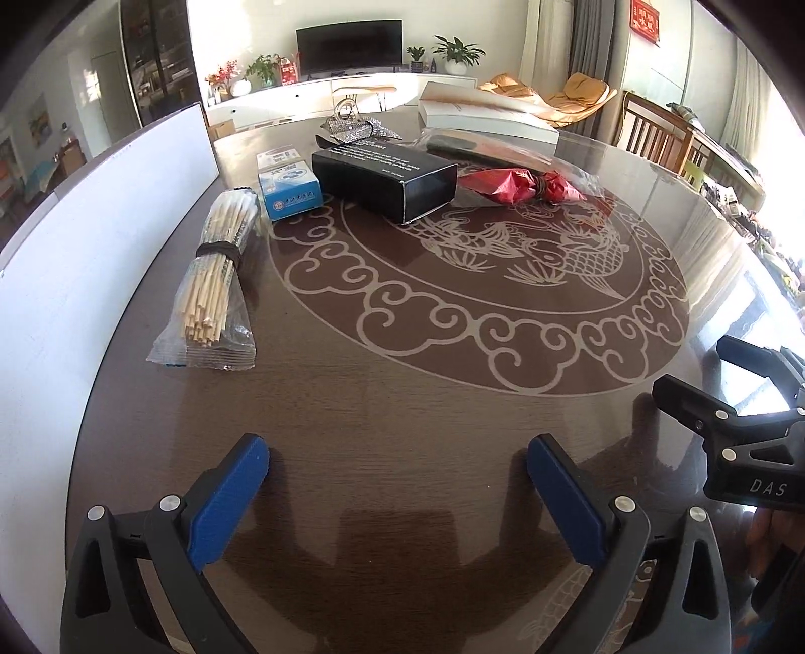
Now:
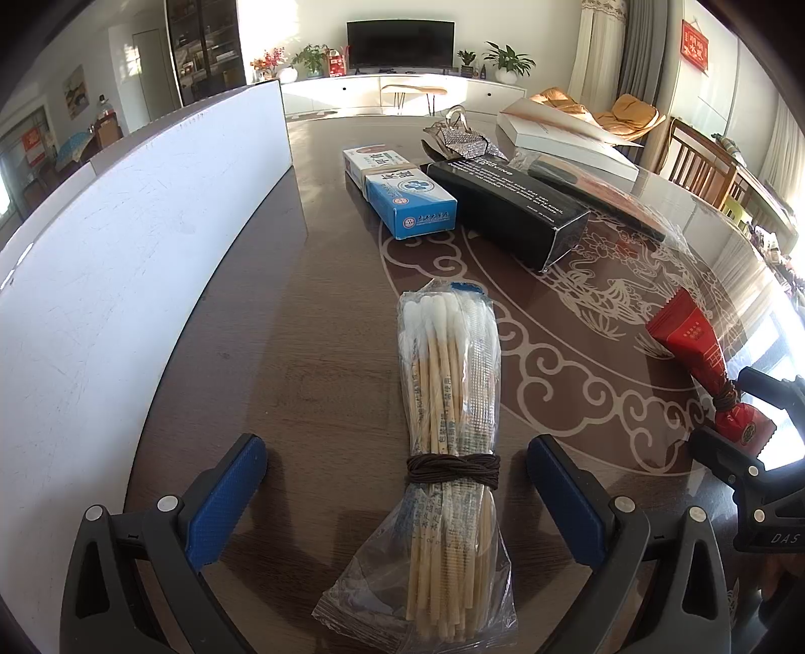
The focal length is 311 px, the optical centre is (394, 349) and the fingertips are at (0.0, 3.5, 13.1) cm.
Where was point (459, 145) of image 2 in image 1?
[343, 133]
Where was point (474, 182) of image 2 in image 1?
[342, 161]
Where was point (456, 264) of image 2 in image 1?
[326, 231]
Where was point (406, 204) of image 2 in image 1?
[273, 191]
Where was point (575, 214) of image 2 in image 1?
[434, 168]
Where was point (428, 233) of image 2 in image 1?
[303, 211]
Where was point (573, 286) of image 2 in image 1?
[440, 232]
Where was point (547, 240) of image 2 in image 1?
[398, 194]
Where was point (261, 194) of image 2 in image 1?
[187, 206]
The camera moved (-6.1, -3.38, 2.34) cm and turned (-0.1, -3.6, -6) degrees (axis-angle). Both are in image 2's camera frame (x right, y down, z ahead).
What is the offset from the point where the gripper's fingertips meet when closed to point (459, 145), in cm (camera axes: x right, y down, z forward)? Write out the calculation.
Match in image 1: (343, 133)
Lens distortion: too large to triangulate
Depth by eye ≈ 19.6 cm
Right of the camera ≈ 5.0 cm
Down from the camera ≈ -15.6 cm
Offset = (right, down, depth) − fingertips = (5.0, -15.6, 19.6) − (0.0, 3.5, 13.1) = (5.0, -19.1, 6.5) cm
Between the fingers? no
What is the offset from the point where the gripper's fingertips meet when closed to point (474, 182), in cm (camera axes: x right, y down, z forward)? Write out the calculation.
Match in image 1: (342, 161)
Lens distortion: too large to triangulate
Depth by eye ≈ 16.9 cm
Right of the camera ≈ 5.0 cm
Down from the camera ≈ -10.4 cm
Offset = (right, down, depth) − fingertips = (5.0, -10.4, 16.9) − (0.0, 3.5, 13.1) = (5.0, -13.9, 3.8) cm
Between the fingers? no
